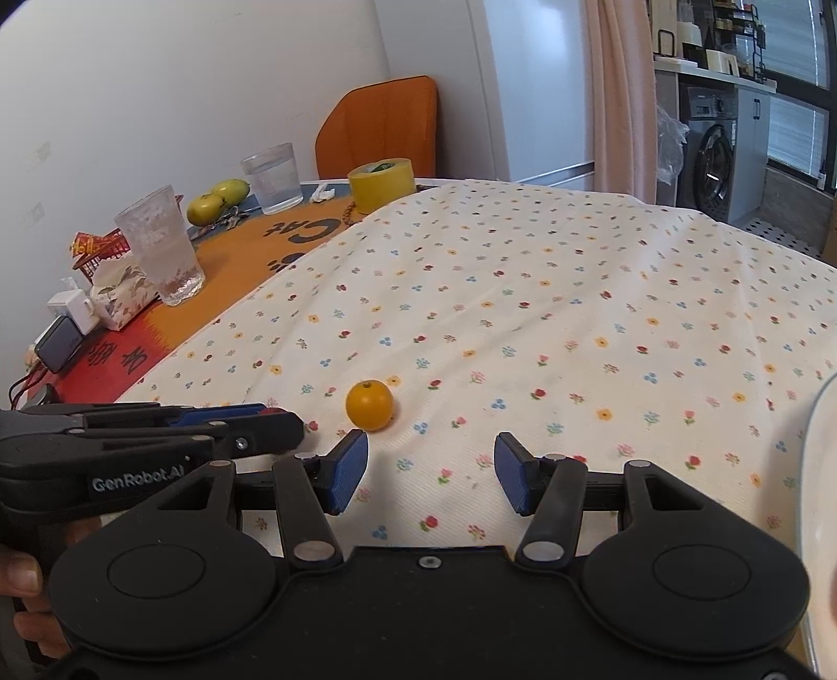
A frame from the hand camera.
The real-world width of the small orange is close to 2.5 cm.
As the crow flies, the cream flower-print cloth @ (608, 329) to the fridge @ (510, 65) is 79.3 cm.
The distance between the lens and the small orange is 18.9 cm.
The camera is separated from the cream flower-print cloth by 21.6 cm.
